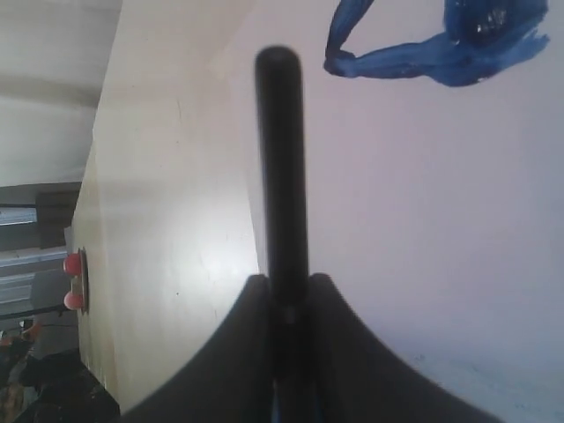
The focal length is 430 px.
<question>If I'm looking through this camera, how far away is point (85, 226)?
A: 1.60 m
B: 5.49 m
C: 10.18 m
D: 2.96 m</question>
<answer>A</answer>
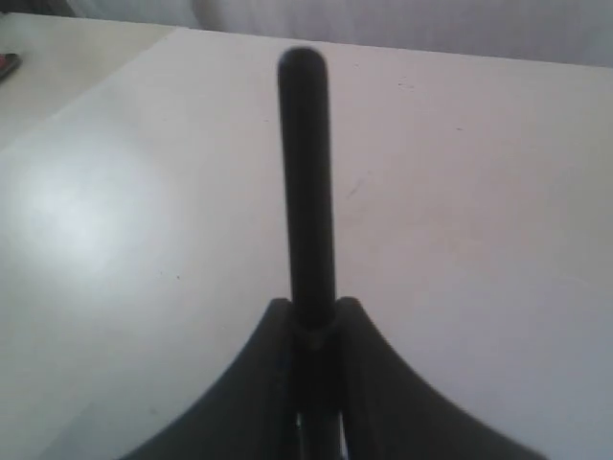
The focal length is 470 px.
<question>If I'm looking through this camera, how far away is the handle at pixel (305, 172)?
A: 0.06 m
B: 0.14 m
C: 0.23 m
D: 0.09 m</question>
<answer>D</answer>
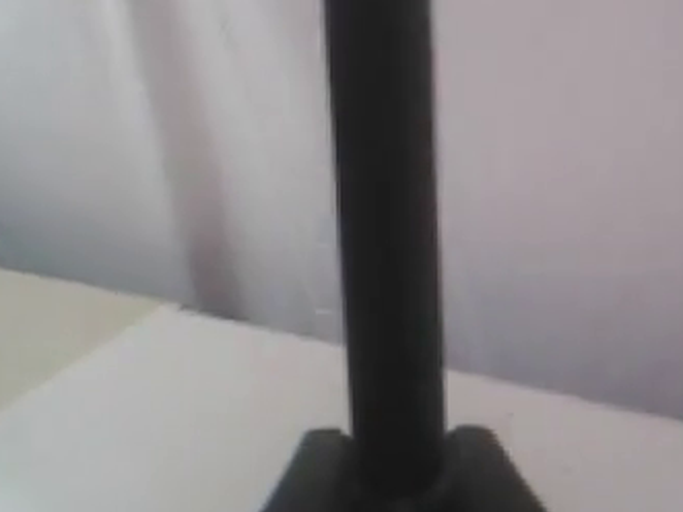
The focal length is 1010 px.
<question>If I'm looking through this camera, how far away is the brush handle at pixel (384, 180)?
A: 0.05 m
B: 0.01 m
C: 0.09 m
D: 0.02 m</question>
<answer>C</answer>
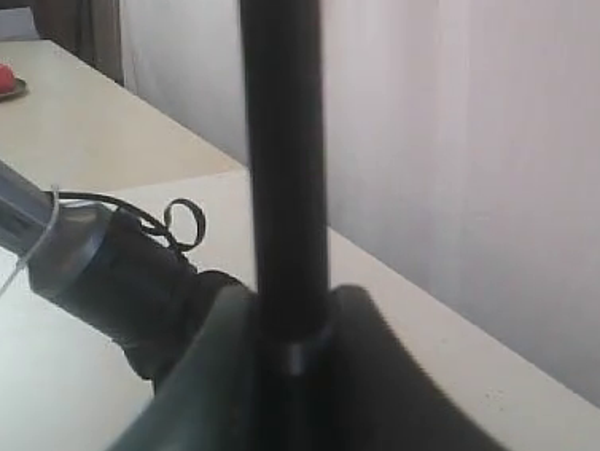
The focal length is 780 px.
<question>If I'm looking through this camera, how far away is point (549, 204)?
A: 0.91 m
B: 0.48 m</question>
<answer>A</answer>
